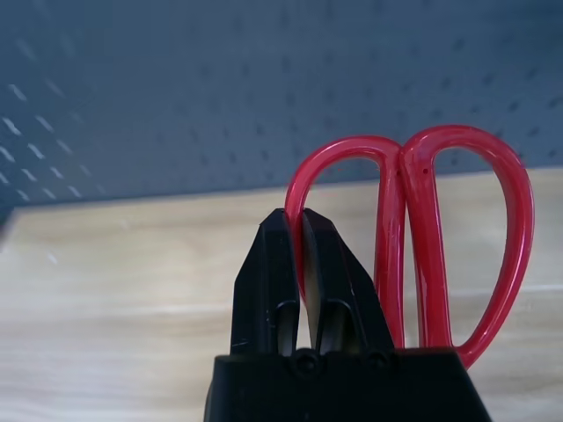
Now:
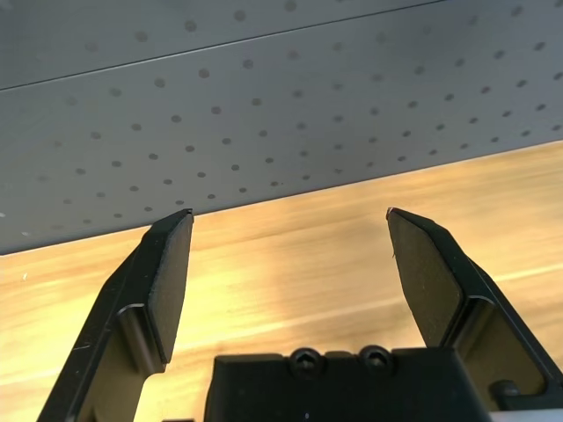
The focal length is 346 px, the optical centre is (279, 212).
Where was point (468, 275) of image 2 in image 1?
on the gripper
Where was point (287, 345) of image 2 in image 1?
hidden
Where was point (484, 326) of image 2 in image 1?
on the gripper
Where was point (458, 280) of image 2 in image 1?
on the gripper
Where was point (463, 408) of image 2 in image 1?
on the gripper
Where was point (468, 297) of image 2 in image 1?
on the gripper
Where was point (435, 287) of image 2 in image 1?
on the gripper
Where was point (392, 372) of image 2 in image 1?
on the gripper
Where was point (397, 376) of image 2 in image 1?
on the gripper
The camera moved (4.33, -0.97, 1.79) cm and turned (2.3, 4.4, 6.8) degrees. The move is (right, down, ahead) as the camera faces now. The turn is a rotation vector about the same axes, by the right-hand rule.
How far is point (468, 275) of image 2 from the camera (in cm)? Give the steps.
In image 1: it moves with the camera, so can't triangulate
Estimated depth ≈ 8.6 cm
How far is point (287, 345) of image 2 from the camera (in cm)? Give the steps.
In image 1: hidden, so can't triangulate
Estimated depth ≈ 22.7 cm
